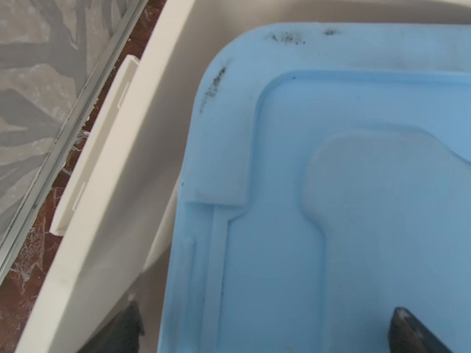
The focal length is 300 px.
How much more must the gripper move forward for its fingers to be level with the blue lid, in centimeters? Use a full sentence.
The axial distance from the jaws to the blue lid is 3.2 centimeters.

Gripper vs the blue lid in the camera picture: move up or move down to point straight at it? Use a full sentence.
In the gripper's camera frame, the direction toward the blue lid is up.

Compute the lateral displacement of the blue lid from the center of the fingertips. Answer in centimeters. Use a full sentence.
Lining my fingers up with the blue lid takes a sideways move of 7.1 centimeters right.

